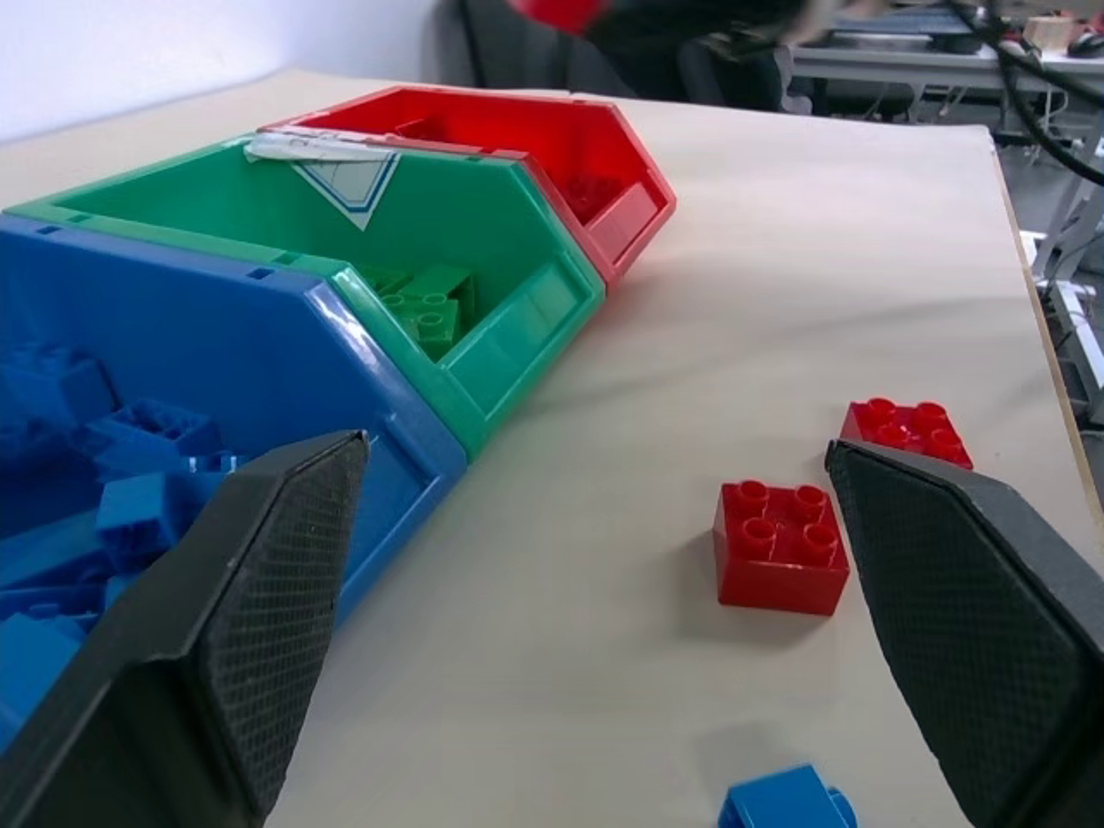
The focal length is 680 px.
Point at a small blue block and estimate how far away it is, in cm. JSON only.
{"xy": [59, 387], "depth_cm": 21.7}
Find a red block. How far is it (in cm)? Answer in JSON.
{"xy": [780, 552], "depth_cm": 18.7}
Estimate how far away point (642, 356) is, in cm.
29.8
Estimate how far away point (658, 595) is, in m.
0.195
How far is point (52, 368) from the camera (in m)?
0.218
